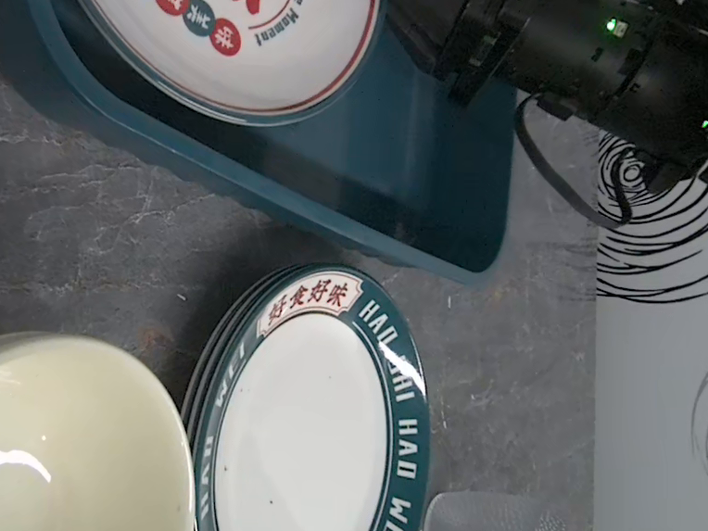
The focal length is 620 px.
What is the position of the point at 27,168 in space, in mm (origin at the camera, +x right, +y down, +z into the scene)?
(-139, -38, 240)

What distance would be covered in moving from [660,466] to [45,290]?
29.51 inches

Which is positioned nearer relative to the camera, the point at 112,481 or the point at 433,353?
the point at 112,481

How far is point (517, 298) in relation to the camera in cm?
63.8

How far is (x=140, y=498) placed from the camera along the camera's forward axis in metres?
0.20

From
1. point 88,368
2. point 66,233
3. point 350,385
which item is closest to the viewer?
point 88,368

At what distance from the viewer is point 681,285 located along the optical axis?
82.3 centimetres

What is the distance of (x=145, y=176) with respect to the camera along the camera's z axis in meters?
0.29

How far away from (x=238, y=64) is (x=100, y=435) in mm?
190

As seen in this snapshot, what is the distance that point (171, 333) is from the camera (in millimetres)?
307

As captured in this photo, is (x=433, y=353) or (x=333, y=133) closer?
(x=333, y=133)

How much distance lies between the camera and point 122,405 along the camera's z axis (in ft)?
0.59

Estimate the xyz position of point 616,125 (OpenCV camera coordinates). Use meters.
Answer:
(0.128, -0.068, 0.355)

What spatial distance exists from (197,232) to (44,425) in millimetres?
154

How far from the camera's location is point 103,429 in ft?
0.61

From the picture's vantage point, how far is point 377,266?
45.8 centimetres

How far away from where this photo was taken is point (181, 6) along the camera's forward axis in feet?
0.93

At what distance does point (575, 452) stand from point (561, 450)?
1.68 inches

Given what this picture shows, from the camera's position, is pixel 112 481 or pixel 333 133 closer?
pixel 112 481

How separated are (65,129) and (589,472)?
0.69 metres

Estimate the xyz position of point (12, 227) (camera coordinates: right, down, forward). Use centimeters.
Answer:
(-14.2, -1.4, 23.5)

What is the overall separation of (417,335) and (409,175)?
0.11 metres

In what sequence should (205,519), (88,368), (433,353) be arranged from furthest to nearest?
(433,353) → (205,519) → (88,368)
